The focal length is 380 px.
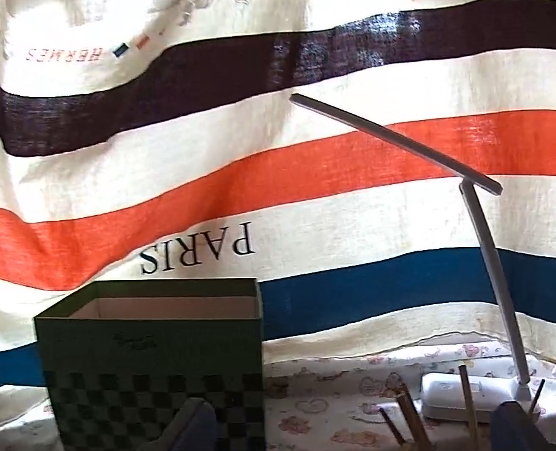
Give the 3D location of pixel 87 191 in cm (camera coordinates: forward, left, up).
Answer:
(29.3, 16.0, 3.5)

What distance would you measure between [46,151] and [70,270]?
112mm

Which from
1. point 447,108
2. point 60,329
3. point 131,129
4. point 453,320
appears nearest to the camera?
point 60,329

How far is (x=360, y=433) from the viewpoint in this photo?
30.3 cm

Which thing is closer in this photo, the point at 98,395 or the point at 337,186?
the point at 98,395

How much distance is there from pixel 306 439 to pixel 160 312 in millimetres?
186

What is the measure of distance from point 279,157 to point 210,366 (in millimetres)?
239

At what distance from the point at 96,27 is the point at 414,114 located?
0.341 meters

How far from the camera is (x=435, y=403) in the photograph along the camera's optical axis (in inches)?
12.47

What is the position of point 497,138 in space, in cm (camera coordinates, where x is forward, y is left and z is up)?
(32.1, -20.5, 9.4)

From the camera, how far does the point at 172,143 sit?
30.8cm

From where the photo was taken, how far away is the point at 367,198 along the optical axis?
38.1 centimetres

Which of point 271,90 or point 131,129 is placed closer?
point 131,129

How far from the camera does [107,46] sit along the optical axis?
0.332 metres

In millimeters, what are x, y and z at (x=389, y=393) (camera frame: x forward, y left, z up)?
(379, -120, -184)

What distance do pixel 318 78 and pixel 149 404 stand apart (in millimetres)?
347

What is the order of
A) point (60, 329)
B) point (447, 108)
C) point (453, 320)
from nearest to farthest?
point (60, 329)
point (447, 108)
point (453, 320)

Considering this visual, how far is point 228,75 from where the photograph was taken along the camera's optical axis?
0.316 metres

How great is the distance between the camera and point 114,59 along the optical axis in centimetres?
32.8

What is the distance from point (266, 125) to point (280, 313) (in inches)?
7.71

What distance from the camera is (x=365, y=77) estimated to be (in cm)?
37.2

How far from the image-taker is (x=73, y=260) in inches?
12.08
